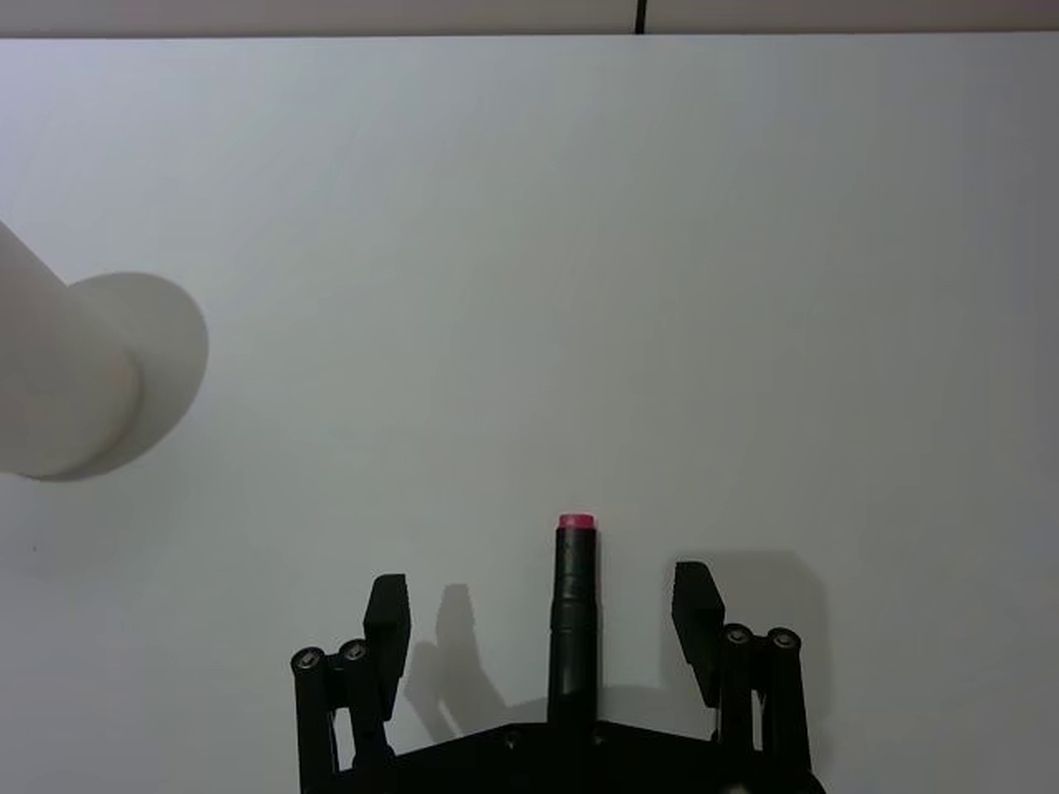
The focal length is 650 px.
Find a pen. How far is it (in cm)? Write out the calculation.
Pixel: (573, 614)
Endpoints: (550, 628), (599, 628)
Size in pixels = 599 - 550 = 49 px
True size ≈ 1.6 cm
Depth = focal length * true size / size in pixels = 650 * 1.6 / 49 = 21.2 cm
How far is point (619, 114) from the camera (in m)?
0.307
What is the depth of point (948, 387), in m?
0.248
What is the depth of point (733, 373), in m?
0.254
